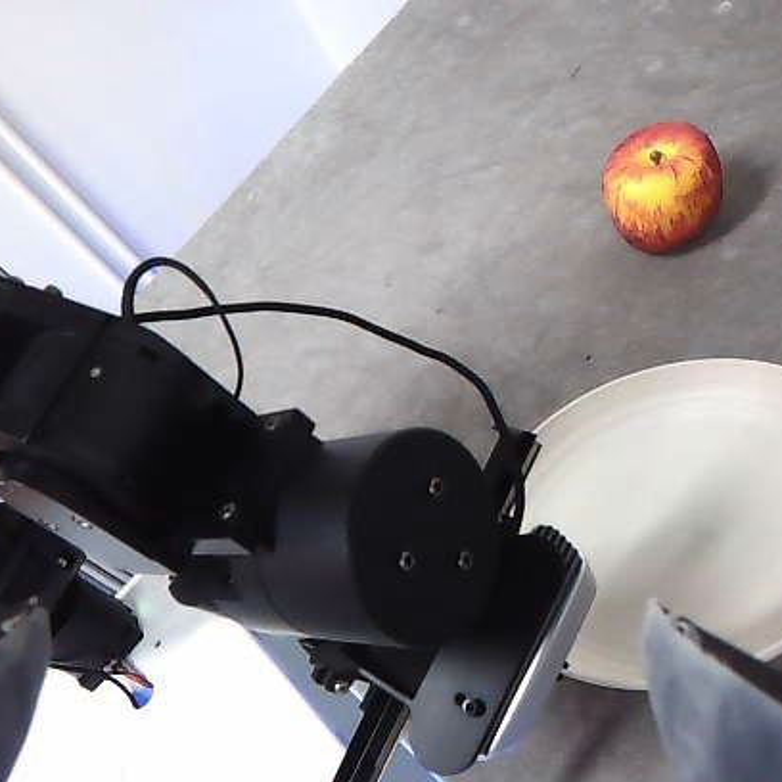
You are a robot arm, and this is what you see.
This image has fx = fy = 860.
From the fingertips, the distance to the plate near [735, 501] comes to 0.361 m.
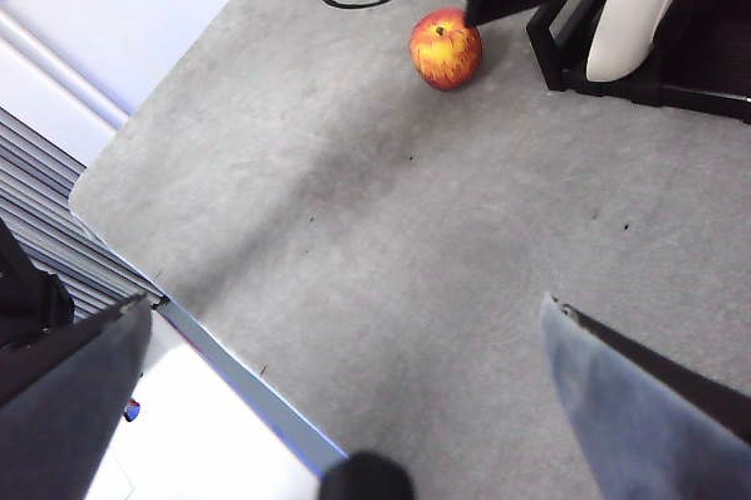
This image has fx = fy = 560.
From the fingertips, the distance to the apple comes to 0.445 m.
